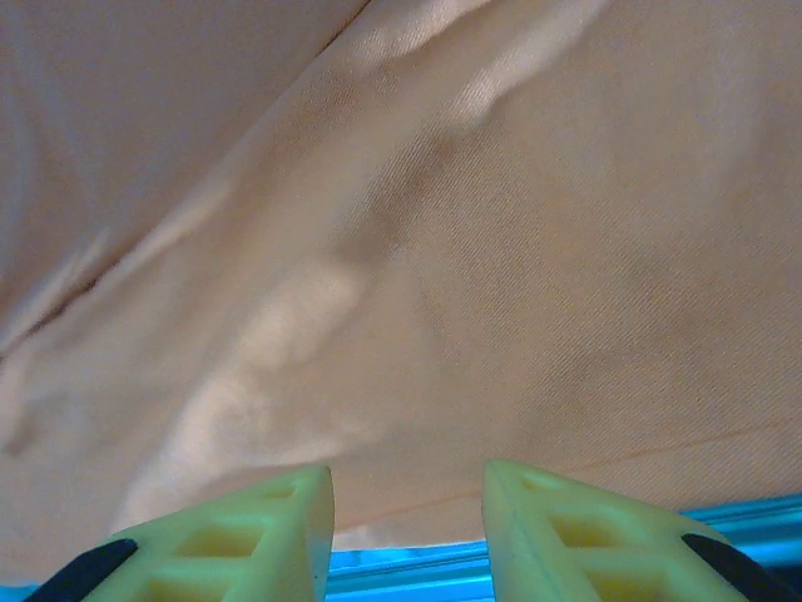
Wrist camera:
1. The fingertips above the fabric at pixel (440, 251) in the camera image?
No.
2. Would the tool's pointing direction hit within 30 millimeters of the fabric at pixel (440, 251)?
yes
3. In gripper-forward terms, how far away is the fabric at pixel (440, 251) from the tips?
Around 0.131 meters forward.
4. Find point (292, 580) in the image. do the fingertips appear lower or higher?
In the image, the fingertips appear higher than point (292, 580).
